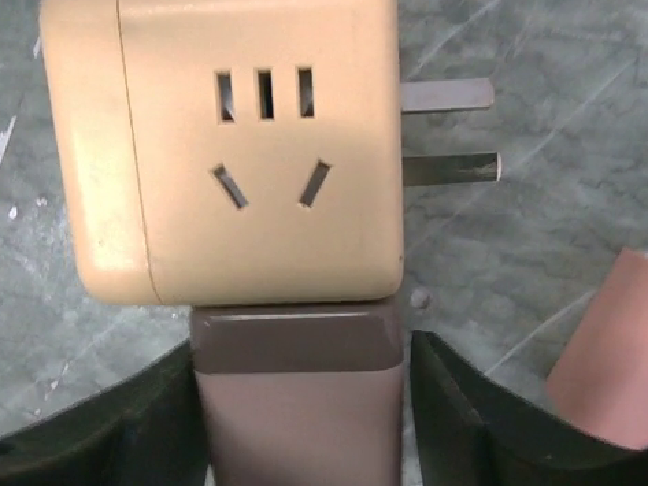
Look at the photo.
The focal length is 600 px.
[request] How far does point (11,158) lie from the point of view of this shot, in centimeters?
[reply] about 15.9 centimeters
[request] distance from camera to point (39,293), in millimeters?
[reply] about 166 millimeters
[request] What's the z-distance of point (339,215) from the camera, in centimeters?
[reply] about 9.6 centimeters
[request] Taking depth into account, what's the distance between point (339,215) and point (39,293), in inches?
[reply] about 4.3 inches
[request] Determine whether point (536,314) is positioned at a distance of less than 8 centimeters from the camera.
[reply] nope
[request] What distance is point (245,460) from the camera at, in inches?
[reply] about 4.6 inches
